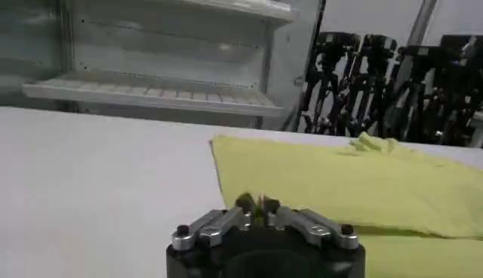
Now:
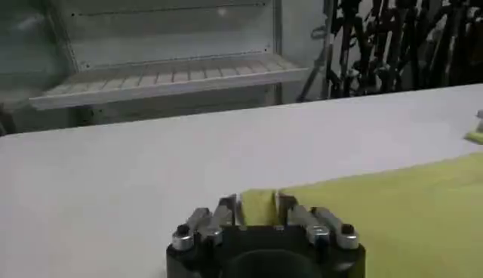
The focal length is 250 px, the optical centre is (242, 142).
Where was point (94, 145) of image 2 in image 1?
[79, 128]
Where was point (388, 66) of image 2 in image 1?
[356, 121]
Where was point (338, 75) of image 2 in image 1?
[311, 120]
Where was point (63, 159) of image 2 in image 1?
[49, 133]
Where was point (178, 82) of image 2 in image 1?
[166, 98]
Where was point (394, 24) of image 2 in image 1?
[365, 87]
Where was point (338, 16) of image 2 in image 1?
[318, 70]
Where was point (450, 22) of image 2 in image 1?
[410, 94]
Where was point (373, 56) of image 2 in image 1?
[344, 109]
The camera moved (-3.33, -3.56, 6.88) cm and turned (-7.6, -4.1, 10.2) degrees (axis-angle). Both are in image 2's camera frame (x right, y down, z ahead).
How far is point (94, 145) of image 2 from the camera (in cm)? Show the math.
Match in image 1: (79, 128)
Lens distortion: small
Without the rotation = (79, 128) rotated by (7.6, 4.1, -10.2) degrees = (99, 123)
Shift in y = 123 - 145 = -22 px
Pixels from centre = 123 - 142 = -19 px
Depth = (focal length * move down - pixels from centre * move ahead) / shift = (250 * (-3.56) - (-19) * 6.88) / (-22) = (-890 - (-130.72)) / (-22) = -759.28 / (-22) = 34.5 cm
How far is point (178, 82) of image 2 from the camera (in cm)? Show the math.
Match in image 1: (166, 98)
Lens distortion: small
Without the rotation = (166, 98) rotated by (7.6, 4.1, -10.2) degrees = (174, 77)
Shift in y = 77 - 82 = -5 px, too small to triangulate
Depth by eye ≈ 82.1 cm
